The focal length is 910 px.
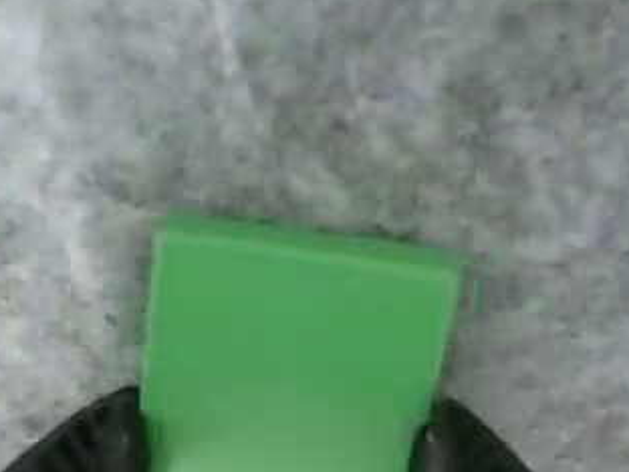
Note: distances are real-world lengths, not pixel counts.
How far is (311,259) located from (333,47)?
0.082 ft

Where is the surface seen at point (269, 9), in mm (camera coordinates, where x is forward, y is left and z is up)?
(107, 5, 26)

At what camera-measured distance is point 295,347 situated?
11.1 centimetres

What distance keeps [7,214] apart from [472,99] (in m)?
0.059

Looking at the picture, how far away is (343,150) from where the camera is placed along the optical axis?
113 mm

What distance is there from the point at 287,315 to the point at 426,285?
0.017 meters

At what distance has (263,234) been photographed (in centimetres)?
11.0

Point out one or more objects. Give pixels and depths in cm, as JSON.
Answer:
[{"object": "green square", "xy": [301, 351], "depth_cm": 11.1}]

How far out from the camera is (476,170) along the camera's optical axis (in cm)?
11.5

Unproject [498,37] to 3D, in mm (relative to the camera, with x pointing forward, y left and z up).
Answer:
(109, -21, 23)

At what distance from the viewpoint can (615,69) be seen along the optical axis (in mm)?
111

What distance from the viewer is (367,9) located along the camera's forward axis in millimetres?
108

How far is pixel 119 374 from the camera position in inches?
4.83

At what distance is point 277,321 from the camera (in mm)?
110
